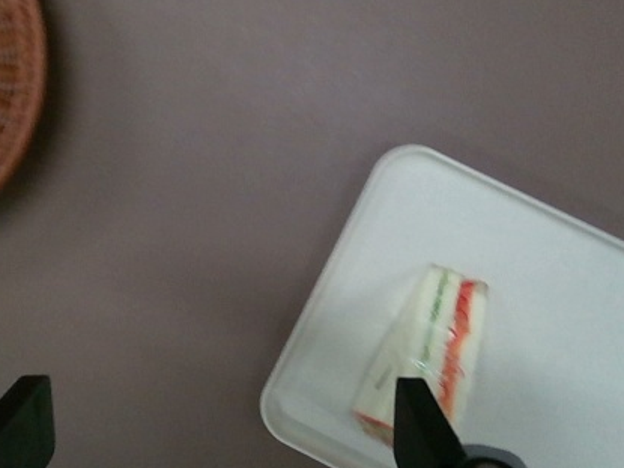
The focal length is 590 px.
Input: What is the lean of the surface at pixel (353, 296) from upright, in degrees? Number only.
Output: 90
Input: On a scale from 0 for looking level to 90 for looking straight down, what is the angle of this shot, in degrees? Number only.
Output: 84
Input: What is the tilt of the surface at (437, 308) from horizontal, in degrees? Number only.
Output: 53
